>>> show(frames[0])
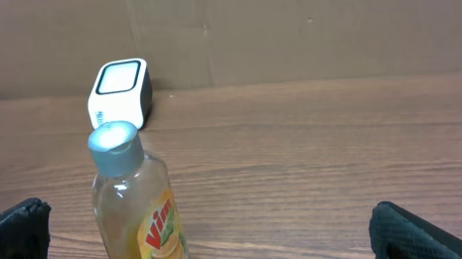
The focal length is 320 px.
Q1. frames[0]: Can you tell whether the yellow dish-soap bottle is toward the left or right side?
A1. left

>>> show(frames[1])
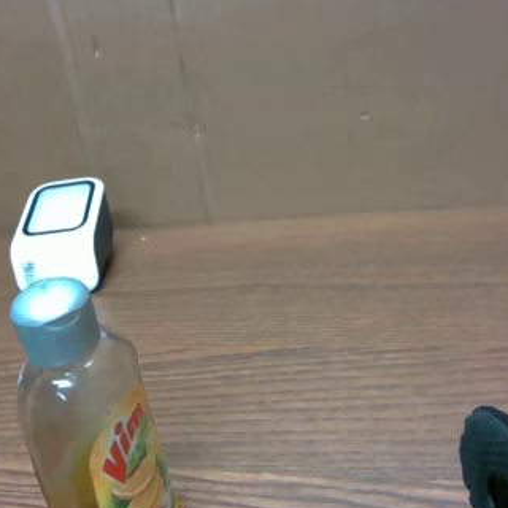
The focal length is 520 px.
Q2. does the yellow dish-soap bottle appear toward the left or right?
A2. left

